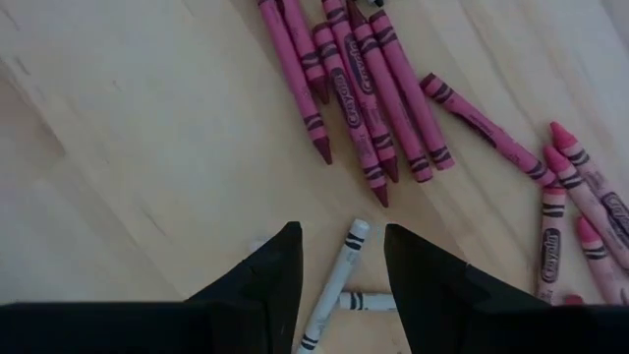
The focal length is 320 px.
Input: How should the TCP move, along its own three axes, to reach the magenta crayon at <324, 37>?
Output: Left by 0.3 inches; up by 2.5 inches; forward by 2.5 inches
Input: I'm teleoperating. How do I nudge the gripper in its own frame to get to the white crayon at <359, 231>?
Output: Right by 0.4 inches; down by 1.1 inches; forward by 1.9 inches
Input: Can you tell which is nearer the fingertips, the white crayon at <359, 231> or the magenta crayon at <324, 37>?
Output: The white crayon
